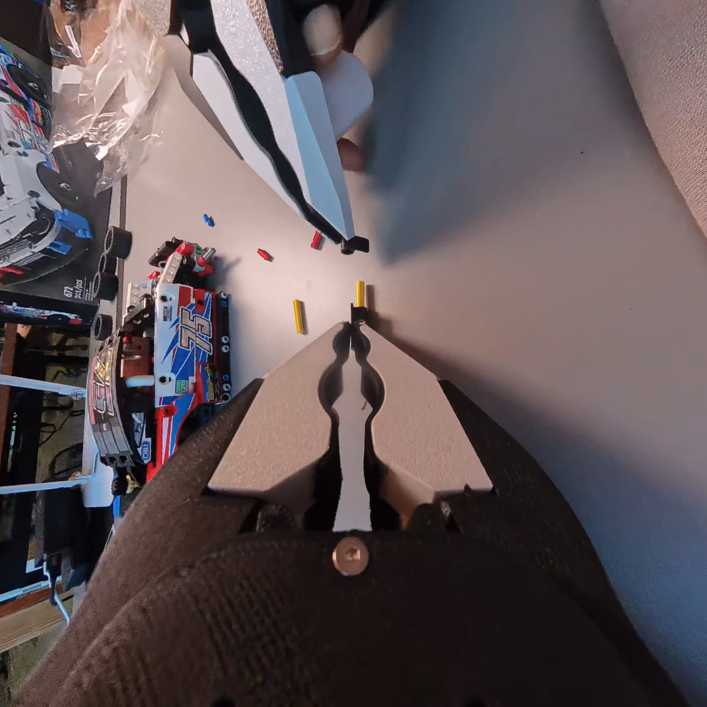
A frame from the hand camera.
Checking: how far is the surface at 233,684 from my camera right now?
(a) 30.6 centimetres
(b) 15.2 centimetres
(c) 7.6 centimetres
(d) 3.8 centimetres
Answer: (d) 3.8 centimetres
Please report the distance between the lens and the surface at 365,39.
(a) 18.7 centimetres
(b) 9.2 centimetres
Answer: (a) 18.7 centimetres
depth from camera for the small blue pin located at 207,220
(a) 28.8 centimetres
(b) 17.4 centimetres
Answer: (a) 28.8 centimetres
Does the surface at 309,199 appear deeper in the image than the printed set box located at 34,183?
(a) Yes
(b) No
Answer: (b) No
